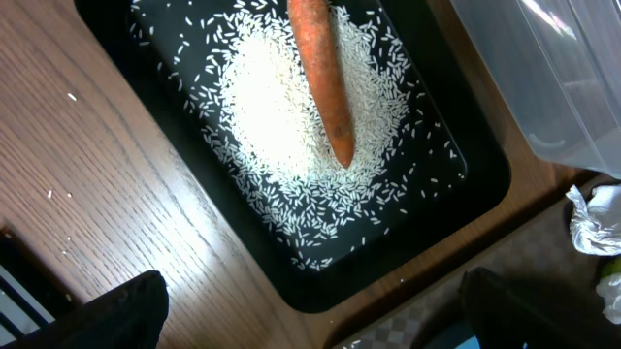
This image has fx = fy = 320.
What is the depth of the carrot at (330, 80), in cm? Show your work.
True span ≈ 2.4 cm
Opposite edges: (309, 85), (343, 78)
Span in the image = √((343 − 309)² + (85 − 78)²) = 35 px
Depth = focal length × true span ÷ span in the image = 320 × 2.4 ÷ 35 = 21.9 cm
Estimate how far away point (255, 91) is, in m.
0.23
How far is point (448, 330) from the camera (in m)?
0.26
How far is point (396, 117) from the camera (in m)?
0.25
